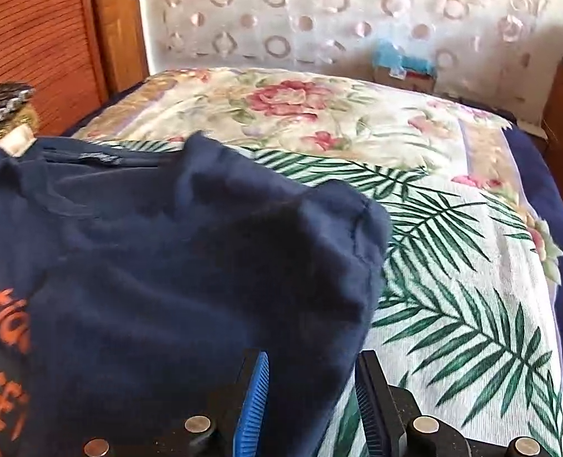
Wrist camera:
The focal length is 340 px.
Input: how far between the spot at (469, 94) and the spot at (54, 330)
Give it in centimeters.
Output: About 195.6cm
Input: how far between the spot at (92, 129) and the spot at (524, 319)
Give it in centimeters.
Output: About 102.1cm
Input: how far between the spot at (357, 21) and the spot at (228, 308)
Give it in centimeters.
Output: About 182.6cm
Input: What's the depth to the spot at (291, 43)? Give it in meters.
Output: About 1.733m
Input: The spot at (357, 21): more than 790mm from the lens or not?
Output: Yes
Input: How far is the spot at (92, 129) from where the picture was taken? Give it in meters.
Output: About 0.859m
